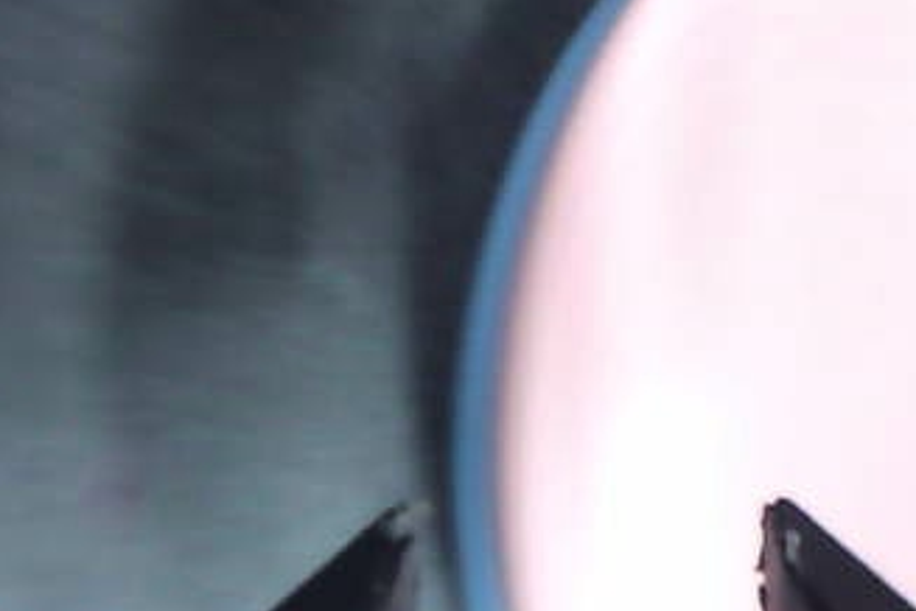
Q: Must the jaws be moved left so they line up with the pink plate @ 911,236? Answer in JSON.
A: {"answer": false}
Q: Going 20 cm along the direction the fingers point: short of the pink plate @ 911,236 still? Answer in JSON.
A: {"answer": false}
